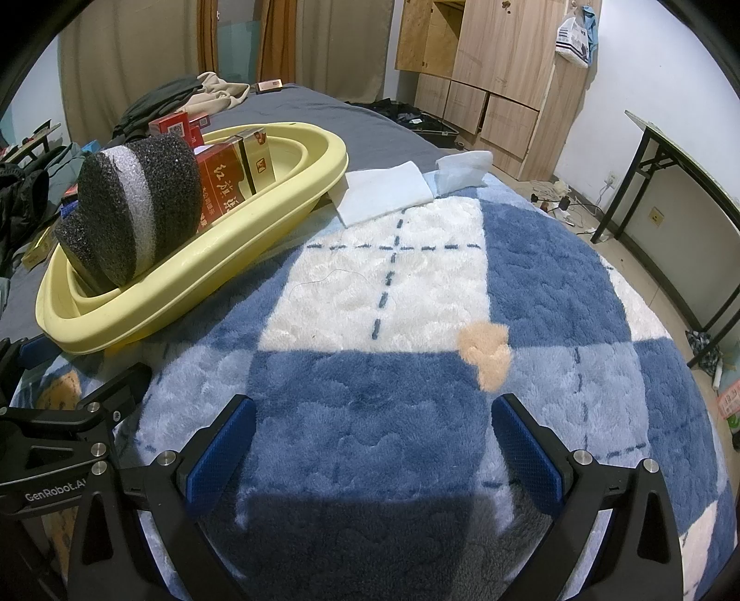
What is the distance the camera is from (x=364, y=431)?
113 mm

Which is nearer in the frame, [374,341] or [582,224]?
[374,341]

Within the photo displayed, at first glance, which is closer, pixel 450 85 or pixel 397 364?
pixel 397 364

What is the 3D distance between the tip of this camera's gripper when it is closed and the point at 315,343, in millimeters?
37

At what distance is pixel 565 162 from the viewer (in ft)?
5.09

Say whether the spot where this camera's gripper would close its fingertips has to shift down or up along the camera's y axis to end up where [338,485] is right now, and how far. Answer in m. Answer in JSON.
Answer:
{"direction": "down", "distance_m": 0.032}

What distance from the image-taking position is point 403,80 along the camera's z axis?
192.9 centimetres

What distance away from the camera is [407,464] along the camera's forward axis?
10.3 centimetres

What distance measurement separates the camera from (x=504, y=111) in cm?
140.2

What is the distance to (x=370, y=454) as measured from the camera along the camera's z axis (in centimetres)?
10.7

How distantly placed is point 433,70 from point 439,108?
0.37 m

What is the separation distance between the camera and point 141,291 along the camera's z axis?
107mm

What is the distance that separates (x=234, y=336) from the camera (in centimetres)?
13.8

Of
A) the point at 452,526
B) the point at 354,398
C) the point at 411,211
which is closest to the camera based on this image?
the point at 452,526

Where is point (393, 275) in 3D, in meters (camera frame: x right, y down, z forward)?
(0.011, -0.020, 0.160)

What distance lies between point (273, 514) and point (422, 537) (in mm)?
59

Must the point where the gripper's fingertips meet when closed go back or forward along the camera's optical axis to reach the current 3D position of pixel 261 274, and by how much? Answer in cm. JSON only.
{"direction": "forward", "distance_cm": 3.5}

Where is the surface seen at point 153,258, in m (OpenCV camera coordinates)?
(-0.112, -0.027, 0.114)

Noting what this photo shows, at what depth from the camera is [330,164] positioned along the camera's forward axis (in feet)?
0.56

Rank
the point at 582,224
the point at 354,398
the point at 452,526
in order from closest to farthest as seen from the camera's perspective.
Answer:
the point at 452,526 → the point at 354,398 → the point at 582,224

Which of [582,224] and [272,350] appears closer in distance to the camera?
[272,350]

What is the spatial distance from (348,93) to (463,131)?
0.99 metres

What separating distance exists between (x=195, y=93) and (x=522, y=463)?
724mm

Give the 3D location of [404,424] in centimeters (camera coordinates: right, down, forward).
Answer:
(1.3, 4.6, 11.3)

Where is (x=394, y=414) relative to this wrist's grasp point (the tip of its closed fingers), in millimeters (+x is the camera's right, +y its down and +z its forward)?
(7, 6, -14)

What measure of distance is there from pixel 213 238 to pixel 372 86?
8.418 feet

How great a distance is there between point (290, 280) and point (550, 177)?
2299 millimetres
